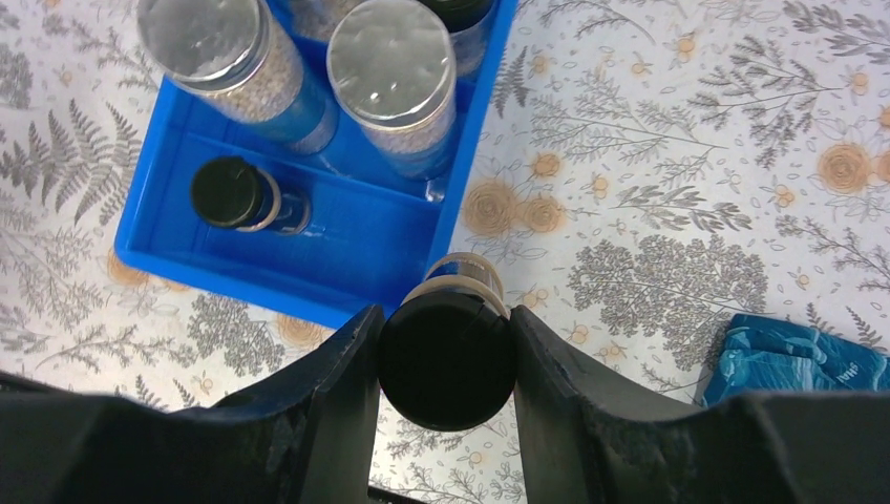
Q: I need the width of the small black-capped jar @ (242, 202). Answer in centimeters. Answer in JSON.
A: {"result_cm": 3.7}
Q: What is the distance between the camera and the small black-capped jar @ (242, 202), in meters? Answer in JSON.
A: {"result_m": 0.249}
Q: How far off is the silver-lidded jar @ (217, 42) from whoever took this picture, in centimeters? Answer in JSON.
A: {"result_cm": 20.5}
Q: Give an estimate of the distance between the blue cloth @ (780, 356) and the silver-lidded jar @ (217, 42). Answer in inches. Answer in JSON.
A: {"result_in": 15.8}
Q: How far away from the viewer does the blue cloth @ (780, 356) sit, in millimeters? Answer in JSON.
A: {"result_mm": 324}
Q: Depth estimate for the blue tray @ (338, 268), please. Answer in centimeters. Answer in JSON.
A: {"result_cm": 35.4}
